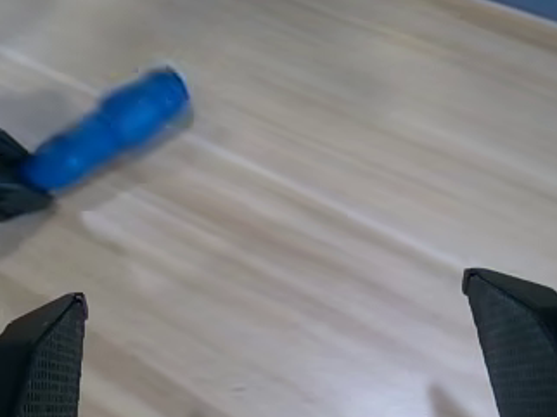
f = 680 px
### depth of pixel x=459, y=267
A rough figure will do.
I'd estimate 22 centimeters.

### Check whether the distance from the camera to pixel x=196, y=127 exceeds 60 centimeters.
No

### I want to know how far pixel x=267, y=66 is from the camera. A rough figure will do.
Estimated at 26 centimeters.

